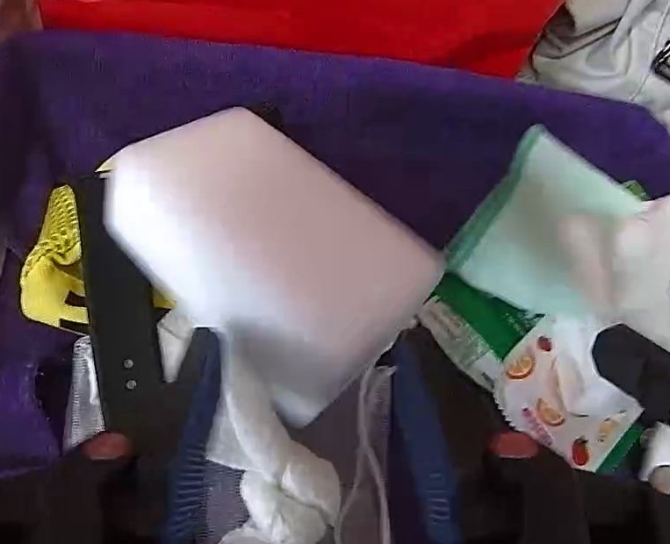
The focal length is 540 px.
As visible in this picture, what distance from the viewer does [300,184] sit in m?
0.132

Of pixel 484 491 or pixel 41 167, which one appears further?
pixel 41 167

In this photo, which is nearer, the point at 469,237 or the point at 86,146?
the point at 86,146

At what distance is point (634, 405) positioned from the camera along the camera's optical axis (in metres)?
0.203

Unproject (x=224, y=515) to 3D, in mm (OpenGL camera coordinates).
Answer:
(-33, -77, -154)

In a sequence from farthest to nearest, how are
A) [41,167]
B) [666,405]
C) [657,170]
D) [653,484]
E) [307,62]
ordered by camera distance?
1. [657,170]
2. [307,62]
3. [41,167]
4. [666,405]
5. [653,484]

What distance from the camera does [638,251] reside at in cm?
18.6

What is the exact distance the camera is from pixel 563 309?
0.200 metres

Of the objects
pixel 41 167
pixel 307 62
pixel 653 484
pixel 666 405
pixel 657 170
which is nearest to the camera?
pixel 653 484

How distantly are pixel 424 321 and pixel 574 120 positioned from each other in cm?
13.2

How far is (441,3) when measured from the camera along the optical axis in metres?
0.192

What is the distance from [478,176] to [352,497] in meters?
0.149

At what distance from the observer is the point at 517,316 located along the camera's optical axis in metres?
0.213

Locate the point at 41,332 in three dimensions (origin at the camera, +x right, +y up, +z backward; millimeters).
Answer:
(-93, -22, -154)

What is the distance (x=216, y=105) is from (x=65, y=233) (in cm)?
8.0

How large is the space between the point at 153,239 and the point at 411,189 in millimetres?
129

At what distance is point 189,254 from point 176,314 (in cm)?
3.8

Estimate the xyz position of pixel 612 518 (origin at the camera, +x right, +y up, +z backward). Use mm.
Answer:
(42, -39, -68)

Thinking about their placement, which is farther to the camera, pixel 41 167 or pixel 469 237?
pixel 469 237

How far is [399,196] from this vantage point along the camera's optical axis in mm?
224

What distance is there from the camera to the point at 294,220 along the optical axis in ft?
0.422

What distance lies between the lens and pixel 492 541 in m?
0.067

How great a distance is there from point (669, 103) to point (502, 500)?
274 millimetres
